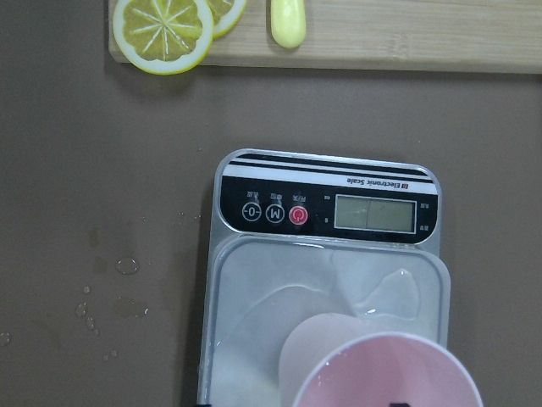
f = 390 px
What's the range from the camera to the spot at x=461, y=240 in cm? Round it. about 28 cm
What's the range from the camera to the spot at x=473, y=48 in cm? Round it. about 27 cm
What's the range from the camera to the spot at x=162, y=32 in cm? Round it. about 23 cm
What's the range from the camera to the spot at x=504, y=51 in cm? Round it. about 27 cm
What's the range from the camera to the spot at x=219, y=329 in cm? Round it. about 22 cm
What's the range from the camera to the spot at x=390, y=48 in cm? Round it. about 26 cm
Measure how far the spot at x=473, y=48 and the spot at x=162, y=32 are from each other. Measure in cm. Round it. about 21 cm
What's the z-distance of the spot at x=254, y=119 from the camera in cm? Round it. about 26 cm
